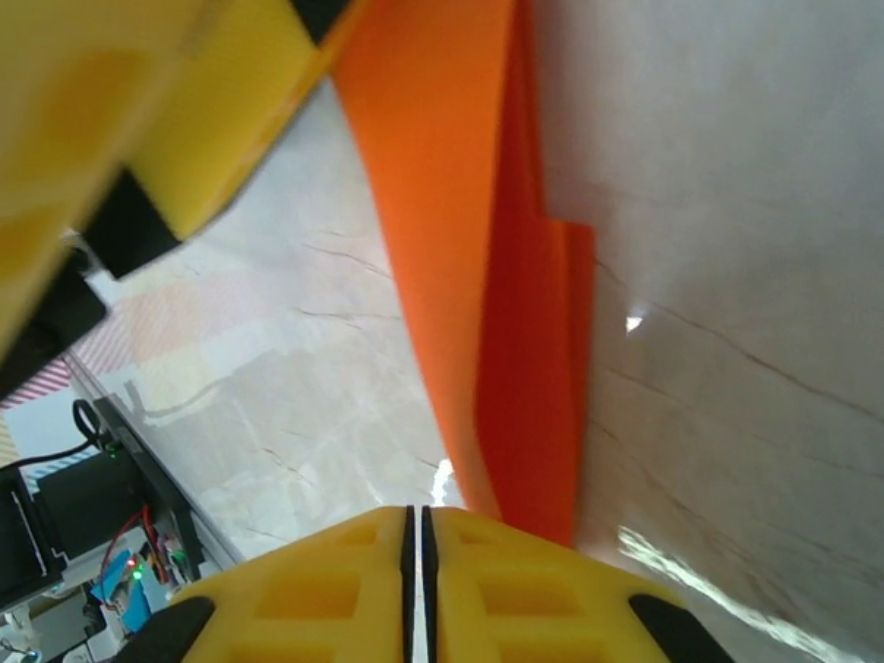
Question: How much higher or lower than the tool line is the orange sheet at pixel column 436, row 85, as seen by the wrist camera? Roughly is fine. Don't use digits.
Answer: up sixty-six millimetres

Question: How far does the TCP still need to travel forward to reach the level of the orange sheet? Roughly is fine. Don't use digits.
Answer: twenty-three millimetres

